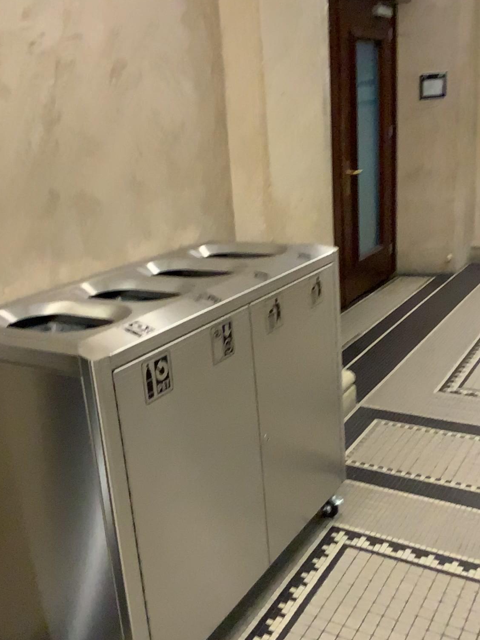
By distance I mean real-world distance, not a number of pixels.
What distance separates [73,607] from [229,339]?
0.76m

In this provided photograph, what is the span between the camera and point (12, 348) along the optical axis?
1472mm

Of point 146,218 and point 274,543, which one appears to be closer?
point 274,543

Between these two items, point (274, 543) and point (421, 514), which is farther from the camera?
point (421, 514)

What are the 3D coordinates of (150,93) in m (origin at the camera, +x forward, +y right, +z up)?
(2.31, -0.30, 0.76)

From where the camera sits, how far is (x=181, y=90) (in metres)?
2.46

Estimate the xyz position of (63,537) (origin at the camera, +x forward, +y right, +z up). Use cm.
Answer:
(157, -41, -51)

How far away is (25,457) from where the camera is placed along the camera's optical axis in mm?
1561

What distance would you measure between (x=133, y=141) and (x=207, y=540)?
1.29m

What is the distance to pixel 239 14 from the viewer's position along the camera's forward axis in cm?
257

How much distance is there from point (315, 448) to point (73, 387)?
1096 millimetres

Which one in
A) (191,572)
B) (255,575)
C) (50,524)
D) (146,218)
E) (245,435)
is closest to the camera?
(50,524)

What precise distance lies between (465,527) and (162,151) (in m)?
1.70

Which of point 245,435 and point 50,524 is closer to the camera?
point 50,524

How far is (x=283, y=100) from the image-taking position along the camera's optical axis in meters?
2.76

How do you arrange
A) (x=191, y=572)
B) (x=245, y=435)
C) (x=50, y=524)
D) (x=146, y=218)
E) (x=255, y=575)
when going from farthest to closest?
(x=146, y=218) → (x=255, y=575) → (x=245, y=435) → (x=191, y=572) → (x=50, y=524)

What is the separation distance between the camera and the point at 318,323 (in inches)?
87.2

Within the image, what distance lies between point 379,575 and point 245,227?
1.39 m

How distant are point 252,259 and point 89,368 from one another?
104cm

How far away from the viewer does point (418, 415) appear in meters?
3.26

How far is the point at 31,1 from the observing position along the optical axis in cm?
187

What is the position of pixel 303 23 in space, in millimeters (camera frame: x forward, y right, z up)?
(2867, 263, 1236)

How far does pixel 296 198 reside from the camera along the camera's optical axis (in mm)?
2927
